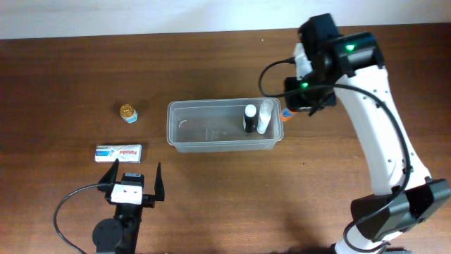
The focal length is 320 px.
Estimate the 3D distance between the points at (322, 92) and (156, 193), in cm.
41.8
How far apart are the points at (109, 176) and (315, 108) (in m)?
0.469
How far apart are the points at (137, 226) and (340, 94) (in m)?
0.488
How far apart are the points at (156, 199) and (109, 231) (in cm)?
16.9
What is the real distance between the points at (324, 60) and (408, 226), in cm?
28.0
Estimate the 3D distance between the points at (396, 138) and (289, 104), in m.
0.230
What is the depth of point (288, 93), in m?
0.644
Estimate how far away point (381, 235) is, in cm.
48.1
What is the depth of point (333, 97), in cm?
65.8
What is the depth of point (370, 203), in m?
0.463
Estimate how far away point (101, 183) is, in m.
0.699
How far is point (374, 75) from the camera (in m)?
0.467
